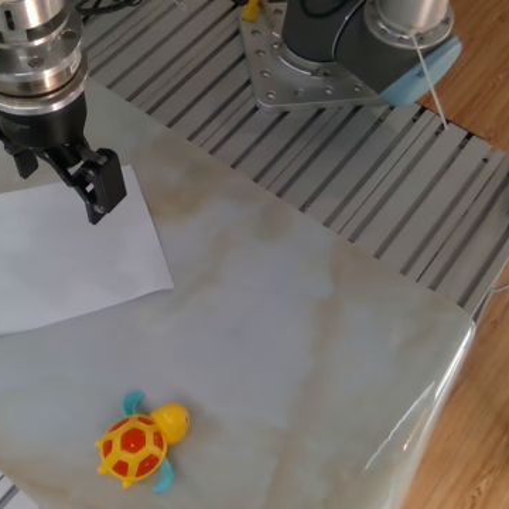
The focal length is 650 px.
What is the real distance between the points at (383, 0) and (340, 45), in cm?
11.5
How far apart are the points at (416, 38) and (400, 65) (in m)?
0.043
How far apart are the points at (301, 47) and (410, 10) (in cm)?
21.9
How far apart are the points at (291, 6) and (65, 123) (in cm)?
56.1
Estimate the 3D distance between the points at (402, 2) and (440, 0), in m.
0.043
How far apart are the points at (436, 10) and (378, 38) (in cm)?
8.0
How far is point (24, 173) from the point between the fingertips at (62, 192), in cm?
4.4
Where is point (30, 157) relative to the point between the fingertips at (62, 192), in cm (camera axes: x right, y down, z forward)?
-3.2, -3.5, -0.3
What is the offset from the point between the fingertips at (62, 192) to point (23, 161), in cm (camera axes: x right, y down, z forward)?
-3.7, -3.0, -0.8
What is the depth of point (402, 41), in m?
0.826
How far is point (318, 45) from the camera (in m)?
0.957
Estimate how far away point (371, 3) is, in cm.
85.4
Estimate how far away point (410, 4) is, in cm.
77.9
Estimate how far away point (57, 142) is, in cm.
53.2
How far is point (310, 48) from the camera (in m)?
0.975
